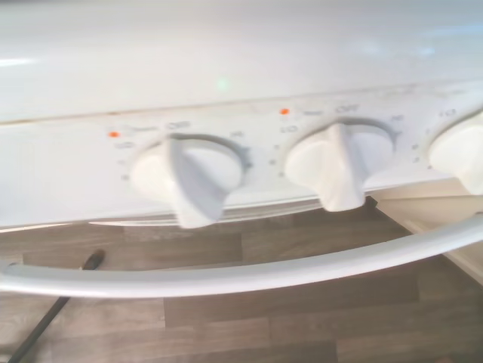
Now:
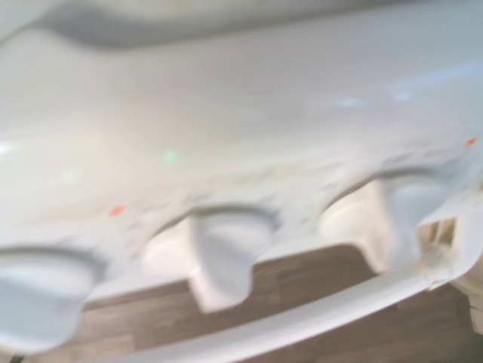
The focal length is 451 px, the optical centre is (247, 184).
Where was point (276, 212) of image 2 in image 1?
[397, 134]
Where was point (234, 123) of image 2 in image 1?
[403, 37]
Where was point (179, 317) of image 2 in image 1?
hidden
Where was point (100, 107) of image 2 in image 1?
[309, 14]
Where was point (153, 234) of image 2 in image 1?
[296, 141]
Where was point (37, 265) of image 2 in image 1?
[212, 152]
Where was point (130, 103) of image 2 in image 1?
[330, 13]
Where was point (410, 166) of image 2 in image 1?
out of view
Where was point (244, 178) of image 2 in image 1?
[390, 92]
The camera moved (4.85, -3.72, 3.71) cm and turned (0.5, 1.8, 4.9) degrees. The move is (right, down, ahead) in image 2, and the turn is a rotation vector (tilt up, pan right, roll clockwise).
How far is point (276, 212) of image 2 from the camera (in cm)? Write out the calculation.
Match in image 1: (397, 134)
Lens distortion: small
Corrected for the turn = (397, 134) rotated by (-0.5, -1.8, -4.9) degrees = (377, 127)
Disparity in x = 377 − 276 = 101 px
Pixels from centre = 377 − 247 = 130 px
Depth = (focal length × move right − pixels from centre × move ahead) ÷ disparity = (451 × 4.85 − 130 × 3.71) ÷ 101 = (2187.35 − 482.3) ÷ 101 = 1705.05 ÷ 101 = 16.9 cm
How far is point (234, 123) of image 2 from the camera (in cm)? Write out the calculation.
Match in image 1: (403, 37)
Lens distortion: small
Corrected for the turn = (403, 37) rotated by (-0.5, -1.8, -4.9) degrees = (374, 31)
Disparity in x = 374 − 234 = 140 px
Pixels from centre = 374 − 247 = 127 px
Depth = (focal length × move right − pixels from centre × move ahead) ÷ disparity = (451 × 4.85 − 127 × 3.71) ÷ 140 = (2187.35 − 471.17) ÷ 140 = 1716.18 ÷ 140 = 12.3 cm
